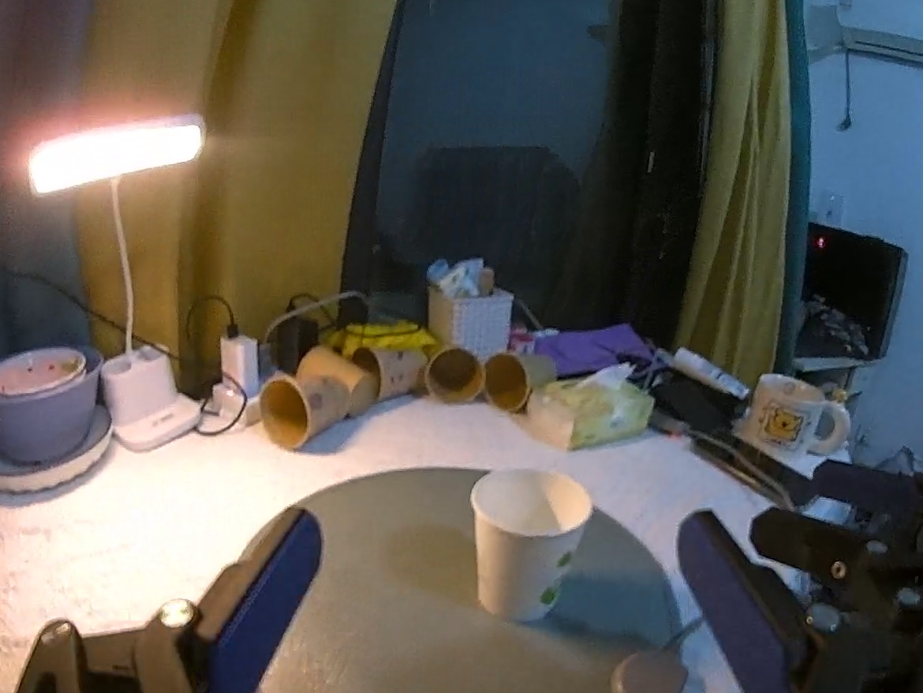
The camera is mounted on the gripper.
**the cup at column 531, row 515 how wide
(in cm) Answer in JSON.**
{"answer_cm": 6.0}

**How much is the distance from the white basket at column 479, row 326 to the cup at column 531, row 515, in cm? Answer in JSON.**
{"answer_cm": 39.9}

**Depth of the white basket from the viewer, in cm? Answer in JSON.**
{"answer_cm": 67.4}

